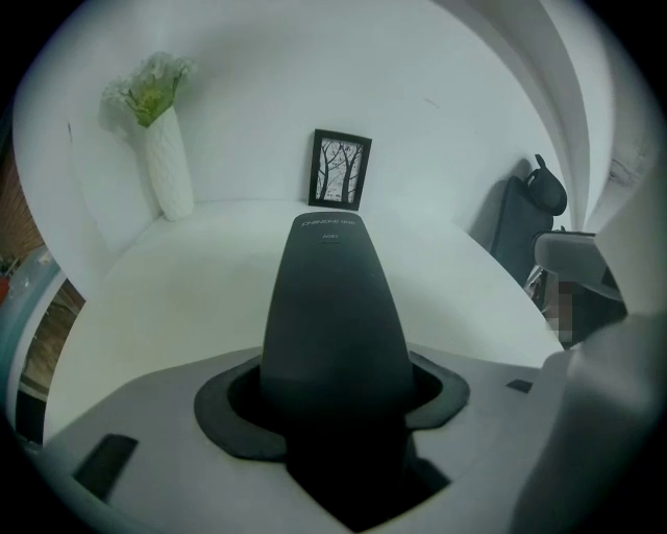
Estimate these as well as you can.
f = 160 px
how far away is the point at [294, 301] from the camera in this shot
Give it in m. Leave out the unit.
0.079

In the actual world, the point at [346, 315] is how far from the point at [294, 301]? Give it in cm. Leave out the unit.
2.7

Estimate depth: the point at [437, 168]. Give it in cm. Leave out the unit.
32.1

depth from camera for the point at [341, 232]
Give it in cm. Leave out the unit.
10.7

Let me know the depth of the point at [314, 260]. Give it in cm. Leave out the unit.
9.5

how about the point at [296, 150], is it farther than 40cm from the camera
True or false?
false

